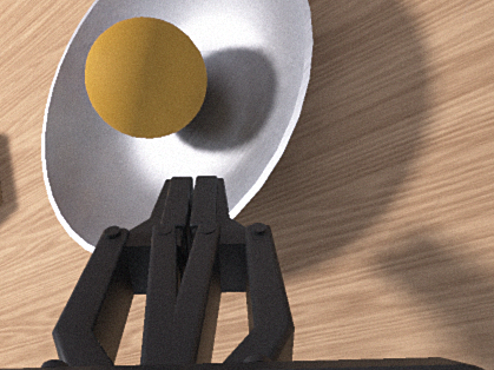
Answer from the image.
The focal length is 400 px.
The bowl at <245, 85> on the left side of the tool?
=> no
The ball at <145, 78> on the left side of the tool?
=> yes
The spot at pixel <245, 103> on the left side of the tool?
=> no
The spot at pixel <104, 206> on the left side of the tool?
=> yes
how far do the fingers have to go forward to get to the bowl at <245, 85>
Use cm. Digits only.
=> 9.3
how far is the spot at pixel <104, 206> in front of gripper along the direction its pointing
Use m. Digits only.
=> 0.073
